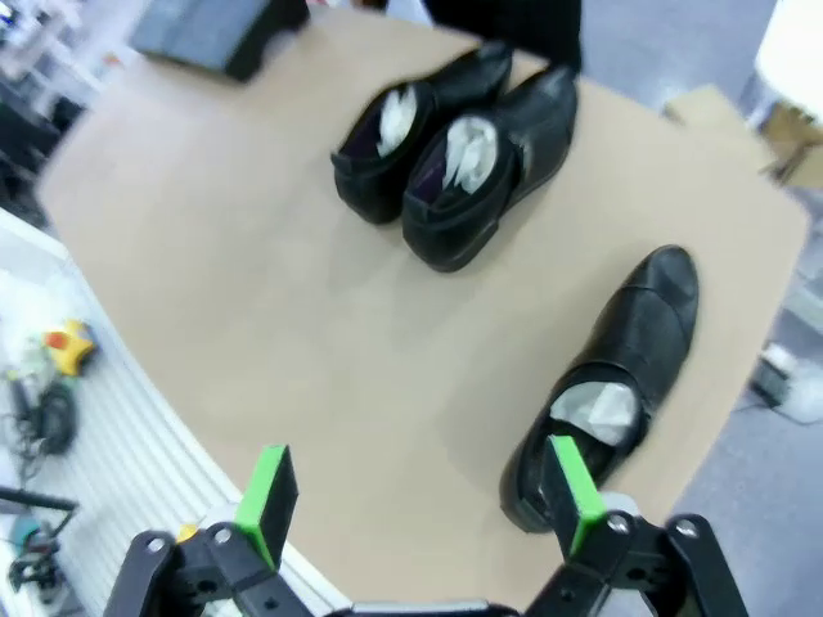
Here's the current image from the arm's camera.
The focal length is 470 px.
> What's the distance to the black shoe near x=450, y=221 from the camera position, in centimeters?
approximately 37.7 centimeters
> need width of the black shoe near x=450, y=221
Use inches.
approximately 3.6 inches
